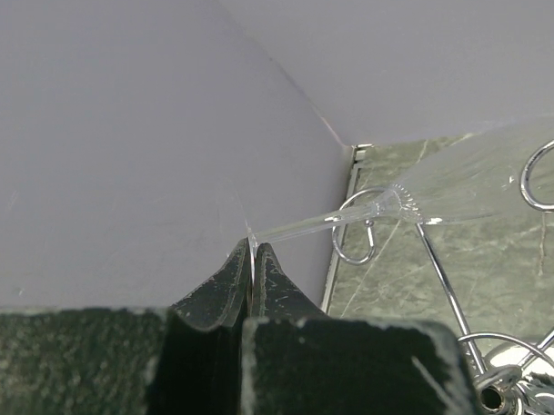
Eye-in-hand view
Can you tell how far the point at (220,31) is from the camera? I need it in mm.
491 mm or so.
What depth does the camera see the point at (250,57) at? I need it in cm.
It's about 53 cm away.
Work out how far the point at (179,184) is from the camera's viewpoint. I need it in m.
Close to 0.43 m.
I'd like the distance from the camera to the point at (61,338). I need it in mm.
Maybe 33 mm.
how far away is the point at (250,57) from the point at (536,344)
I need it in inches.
Around 21 in.
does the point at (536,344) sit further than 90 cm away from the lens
nope
